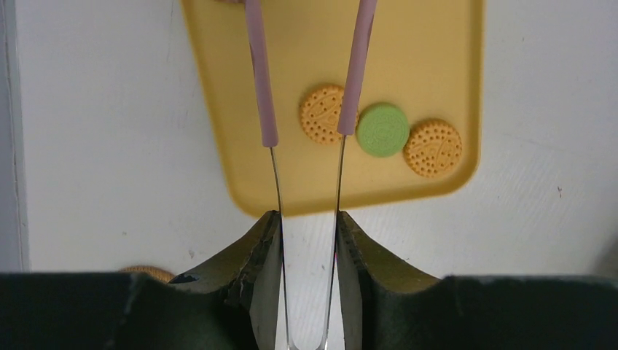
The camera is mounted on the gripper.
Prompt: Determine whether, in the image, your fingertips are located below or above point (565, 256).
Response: above

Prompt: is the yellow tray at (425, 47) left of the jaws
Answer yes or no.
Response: no

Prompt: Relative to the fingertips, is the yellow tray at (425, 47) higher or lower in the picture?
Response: higher

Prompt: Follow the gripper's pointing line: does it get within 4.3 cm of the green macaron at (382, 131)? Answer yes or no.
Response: no

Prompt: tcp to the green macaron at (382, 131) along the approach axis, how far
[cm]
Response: around 12.0 cm

